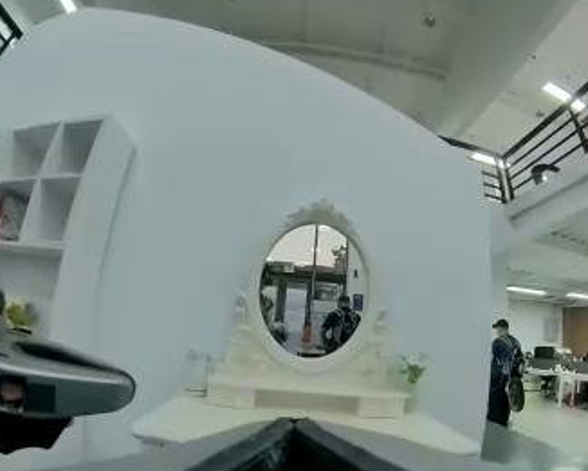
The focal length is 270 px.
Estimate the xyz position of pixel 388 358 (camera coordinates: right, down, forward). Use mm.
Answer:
(393, 493, 997)

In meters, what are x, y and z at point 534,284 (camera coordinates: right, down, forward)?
(5.074, 0.818, 4.530)

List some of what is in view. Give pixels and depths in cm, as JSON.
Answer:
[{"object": "table", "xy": [293, 406], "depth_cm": 89.1}]

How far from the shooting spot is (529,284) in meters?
4.55

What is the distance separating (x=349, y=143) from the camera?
1.36 m

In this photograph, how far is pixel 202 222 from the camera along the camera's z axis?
1172 mm

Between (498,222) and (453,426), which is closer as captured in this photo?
(453,426)

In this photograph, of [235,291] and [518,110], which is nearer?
[235,291]

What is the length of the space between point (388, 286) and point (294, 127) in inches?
35.60

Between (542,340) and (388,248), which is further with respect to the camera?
(542,340)

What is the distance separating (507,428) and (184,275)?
4.18 meters

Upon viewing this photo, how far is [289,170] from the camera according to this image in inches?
50.37

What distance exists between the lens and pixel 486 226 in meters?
1.29

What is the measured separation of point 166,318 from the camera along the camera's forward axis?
1.02 meters

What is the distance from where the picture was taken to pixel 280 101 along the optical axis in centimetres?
143.7

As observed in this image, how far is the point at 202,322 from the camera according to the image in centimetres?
102.8

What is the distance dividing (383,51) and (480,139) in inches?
106.58

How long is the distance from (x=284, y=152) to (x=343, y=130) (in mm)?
342
